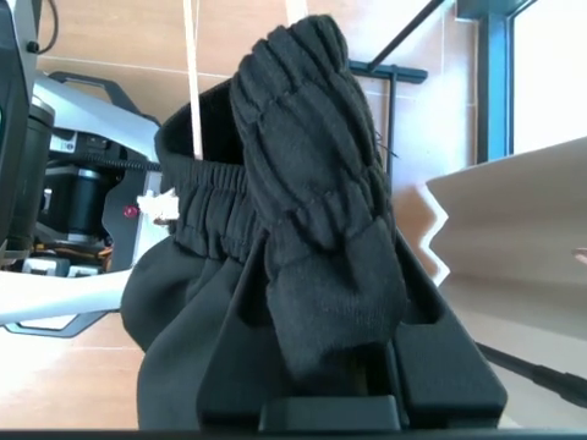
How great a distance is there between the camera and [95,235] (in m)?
0.96

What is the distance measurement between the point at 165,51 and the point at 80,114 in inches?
15.24

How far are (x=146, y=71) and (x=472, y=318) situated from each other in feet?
3.81

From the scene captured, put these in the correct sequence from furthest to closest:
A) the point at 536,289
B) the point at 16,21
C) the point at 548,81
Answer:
the point at 548,81
the point at 536,289
the point at 16,21

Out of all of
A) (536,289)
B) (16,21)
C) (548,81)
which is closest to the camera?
(16,21)

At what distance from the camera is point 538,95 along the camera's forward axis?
1.20m

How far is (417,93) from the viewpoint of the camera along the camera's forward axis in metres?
1.31

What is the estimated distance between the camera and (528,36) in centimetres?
125.8

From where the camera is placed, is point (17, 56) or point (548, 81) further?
point (548, 81)

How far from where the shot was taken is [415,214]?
50.86 inches

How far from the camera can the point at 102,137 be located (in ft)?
3.11

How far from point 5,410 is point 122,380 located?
0.32 metres

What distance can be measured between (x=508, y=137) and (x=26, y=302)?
142.1cm

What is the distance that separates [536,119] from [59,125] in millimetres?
1320

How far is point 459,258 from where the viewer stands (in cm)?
116.5

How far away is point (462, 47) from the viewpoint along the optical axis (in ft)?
4.39

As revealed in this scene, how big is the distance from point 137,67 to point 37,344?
2.772ft

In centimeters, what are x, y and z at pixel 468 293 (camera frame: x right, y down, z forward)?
(49.3, 20.8, 109.9)

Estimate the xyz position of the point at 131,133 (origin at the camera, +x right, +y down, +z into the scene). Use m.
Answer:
(-0.387, -0.206, 0.943)

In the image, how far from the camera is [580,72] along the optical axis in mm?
1056

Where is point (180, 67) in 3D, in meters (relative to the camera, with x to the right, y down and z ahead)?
(-0.338, -0.455, 1.178)

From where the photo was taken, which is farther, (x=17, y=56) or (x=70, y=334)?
(x=70, y=334)

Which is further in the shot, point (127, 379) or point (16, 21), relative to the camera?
point (127, 379)
